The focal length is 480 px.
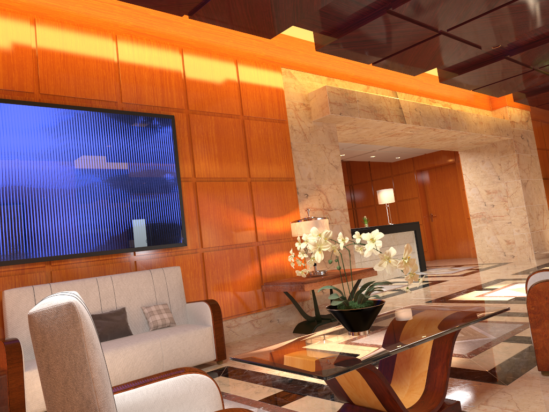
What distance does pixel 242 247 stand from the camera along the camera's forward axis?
18.7 feet

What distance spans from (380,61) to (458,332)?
4485 millimetres

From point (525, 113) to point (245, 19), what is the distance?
366 inches

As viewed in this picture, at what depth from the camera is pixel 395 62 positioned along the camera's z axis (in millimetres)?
6491

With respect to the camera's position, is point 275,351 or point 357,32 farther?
point 357,32

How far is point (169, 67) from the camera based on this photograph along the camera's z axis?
542cm

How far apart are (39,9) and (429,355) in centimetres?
455

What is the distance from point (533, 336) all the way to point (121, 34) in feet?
15.4

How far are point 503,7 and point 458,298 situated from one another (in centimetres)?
374

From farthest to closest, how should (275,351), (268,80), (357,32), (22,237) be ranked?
(268,80)
(357,32)
(22,237)
(275,351)

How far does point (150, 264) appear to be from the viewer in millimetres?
4868

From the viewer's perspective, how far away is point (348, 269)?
6.03 m

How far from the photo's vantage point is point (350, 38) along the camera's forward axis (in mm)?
5525

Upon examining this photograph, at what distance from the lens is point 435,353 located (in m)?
2.69

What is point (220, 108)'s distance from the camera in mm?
5802

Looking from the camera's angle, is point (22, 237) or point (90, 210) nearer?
point (22, 237)

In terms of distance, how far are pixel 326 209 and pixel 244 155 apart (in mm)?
1603

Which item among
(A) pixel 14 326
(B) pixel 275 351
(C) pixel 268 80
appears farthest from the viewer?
(C) pixel 268 80

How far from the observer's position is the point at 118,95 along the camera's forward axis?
4974 millimetres

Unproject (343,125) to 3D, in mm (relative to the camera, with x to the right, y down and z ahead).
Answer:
(1075, -963, 7416)

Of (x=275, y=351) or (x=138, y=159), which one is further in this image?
(x=138, y=159)

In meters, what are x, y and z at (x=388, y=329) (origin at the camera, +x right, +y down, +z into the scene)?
(0.64, 0.79, 2.64)

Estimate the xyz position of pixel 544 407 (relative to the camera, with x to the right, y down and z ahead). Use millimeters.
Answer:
(1445, 1180, 2538)
